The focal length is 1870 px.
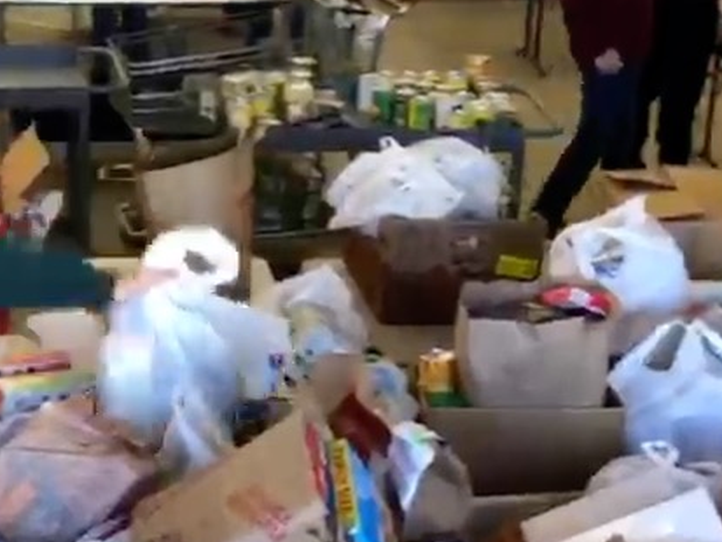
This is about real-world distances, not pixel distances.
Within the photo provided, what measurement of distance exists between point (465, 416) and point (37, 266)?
2.20 ft

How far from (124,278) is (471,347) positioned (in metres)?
0.53

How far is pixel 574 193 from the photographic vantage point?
231 inches

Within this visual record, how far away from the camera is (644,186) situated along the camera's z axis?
3.92 metres

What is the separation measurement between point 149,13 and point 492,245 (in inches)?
125

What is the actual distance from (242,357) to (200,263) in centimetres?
16

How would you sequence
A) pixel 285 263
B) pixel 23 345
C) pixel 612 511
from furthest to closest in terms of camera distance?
pixel 285 263, pixel 23 345, pixel 612 511

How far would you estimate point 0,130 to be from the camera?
5.66 meters

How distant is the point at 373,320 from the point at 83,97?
76.1 inches

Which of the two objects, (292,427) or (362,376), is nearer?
(292,427)

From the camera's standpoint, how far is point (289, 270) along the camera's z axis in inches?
176

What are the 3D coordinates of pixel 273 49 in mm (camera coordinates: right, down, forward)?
(-277, -696, 5913)

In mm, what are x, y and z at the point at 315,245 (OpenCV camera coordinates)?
(-113, -62, 4605)

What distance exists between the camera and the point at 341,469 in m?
2.26

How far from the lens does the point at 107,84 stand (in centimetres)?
541

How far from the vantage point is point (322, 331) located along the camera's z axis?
3.02 m

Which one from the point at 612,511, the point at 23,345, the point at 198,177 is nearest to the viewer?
the point at 612,511

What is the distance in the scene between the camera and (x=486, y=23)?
9158 millimetres

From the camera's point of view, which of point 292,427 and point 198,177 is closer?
point 292,427

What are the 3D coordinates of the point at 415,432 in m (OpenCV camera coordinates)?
(0.07, 0.22, 2.51)

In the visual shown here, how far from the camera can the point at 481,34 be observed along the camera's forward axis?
8911 mm

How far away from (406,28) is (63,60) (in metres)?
3.61

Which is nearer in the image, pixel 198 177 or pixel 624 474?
pixel 624 474
